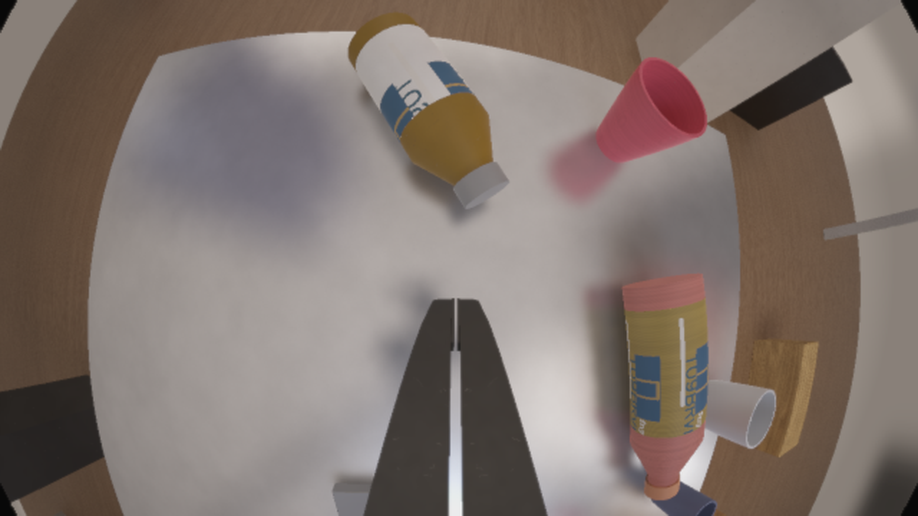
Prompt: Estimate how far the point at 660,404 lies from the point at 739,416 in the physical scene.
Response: 0.095 meters

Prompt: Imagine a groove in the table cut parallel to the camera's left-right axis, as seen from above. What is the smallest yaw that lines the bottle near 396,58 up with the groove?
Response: 59 deg

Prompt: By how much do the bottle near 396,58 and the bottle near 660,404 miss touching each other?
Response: 0.102 meters

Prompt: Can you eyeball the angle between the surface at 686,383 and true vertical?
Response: 70 deg

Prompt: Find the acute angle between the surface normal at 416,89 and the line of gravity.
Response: 20 deg

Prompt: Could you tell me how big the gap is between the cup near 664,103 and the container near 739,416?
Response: 0.200 meters

